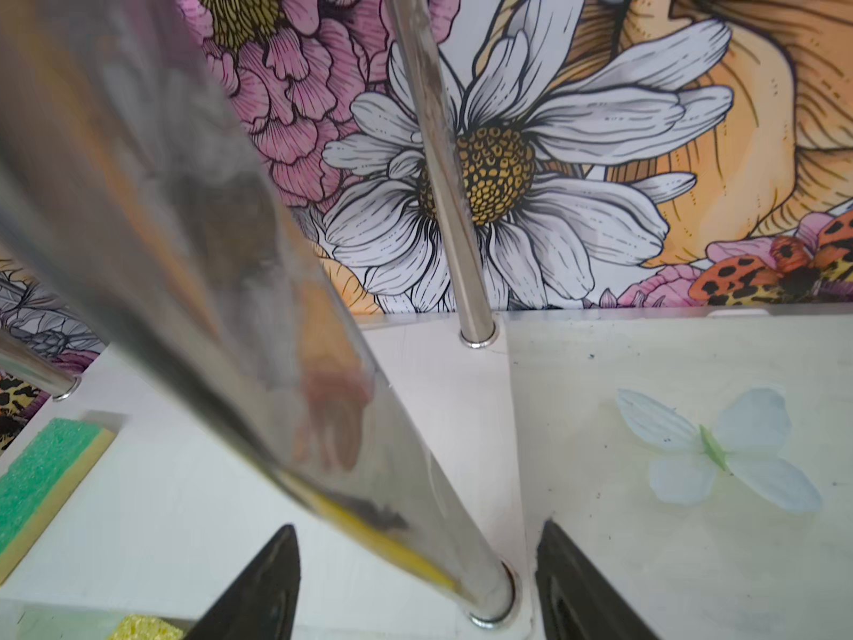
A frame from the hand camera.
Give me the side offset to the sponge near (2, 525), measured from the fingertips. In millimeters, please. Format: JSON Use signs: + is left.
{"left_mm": 312}
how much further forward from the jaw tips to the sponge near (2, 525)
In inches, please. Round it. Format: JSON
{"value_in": 5}
